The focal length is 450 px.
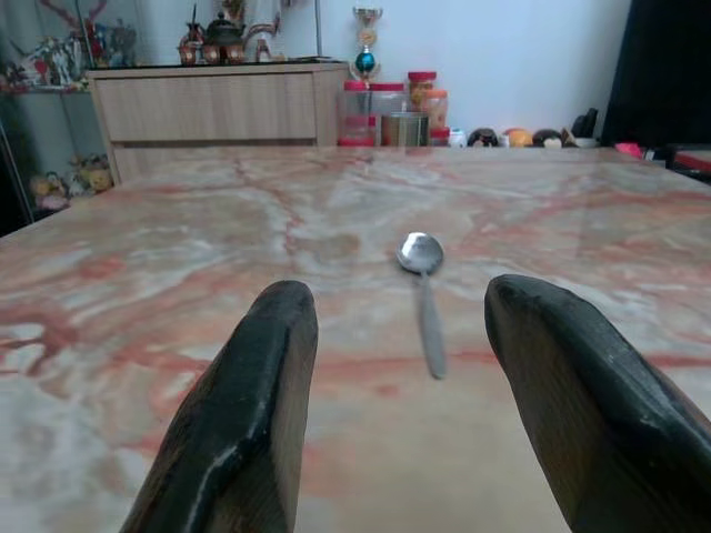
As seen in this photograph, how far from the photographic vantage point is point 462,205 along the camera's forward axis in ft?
1.874

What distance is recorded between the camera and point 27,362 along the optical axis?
0.283 m

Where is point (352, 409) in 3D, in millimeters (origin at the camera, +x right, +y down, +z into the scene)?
(-1, 80, 240)

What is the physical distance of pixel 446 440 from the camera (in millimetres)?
219

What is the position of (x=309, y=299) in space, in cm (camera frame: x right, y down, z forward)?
(-1.0, 0.9, 9.9)

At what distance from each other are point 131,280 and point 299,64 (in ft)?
2.663

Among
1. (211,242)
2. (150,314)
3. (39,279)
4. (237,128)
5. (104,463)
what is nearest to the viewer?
(104,463)

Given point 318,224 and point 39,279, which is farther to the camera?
point 318,224

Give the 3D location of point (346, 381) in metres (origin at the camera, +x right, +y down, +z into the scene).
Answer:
(-0.004, 0.071, 0.261)

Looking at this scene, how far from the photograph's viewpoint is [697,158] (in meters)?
0.848

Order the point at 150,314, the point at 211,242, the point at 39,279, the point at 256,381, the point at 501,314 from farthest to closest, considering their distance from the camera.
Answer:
the point at 211,242
the point at 39,279
the point at 150,314
the point at 501,314
the point at 256,381

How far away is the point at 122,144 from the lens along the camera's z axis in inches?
46.55

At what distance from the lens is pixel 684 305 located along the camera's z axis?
0.331 meters

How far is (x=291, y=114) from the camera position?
3.592 feet

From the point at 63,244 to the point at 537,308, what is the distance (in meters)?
0.519

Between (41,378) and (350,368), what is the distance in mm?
186

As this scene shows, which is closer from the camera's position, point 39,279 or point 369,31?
point 39,279

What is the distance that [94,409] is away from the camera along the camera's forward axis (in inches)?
9.61

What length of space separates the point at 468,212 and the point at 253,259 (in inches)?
10.60

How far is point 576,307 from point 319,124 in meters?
1.096

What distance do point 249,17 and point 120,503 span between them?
137.4 cm

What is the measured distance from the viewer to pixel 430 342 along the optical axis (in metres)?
0.293

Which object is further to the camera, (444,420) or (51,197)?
(51,197)
